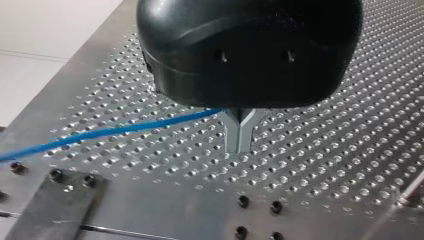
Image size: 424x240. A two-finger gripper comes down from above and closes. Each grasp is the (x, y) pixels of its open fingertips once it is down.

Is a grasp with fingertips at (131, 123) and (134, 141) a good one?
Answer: Yes

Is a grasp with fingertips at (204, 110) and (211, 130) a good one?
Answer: No

